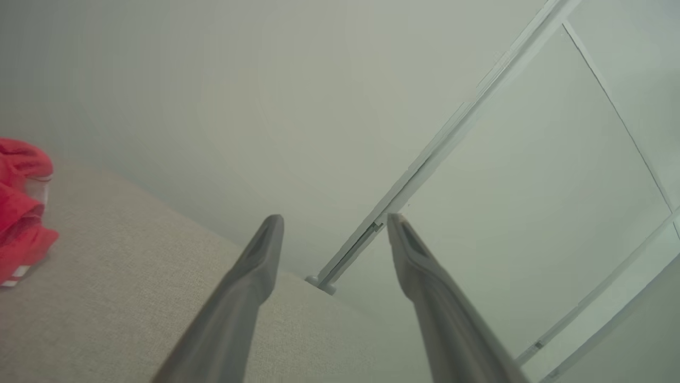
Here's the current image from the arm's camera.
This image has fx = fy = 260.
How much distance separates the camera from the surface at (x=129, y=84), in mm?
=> 543 mm.
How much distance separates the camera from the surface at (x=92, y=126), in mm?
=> 554 mm.
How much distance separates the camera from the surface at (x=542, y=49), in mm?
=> 684 mm.
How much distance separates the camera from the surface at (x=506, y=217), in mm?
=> 852 mm.
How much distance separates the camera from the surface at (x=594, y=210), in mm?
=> 904 mm.
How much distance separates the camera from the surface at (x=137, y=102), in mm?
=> 559 mm.
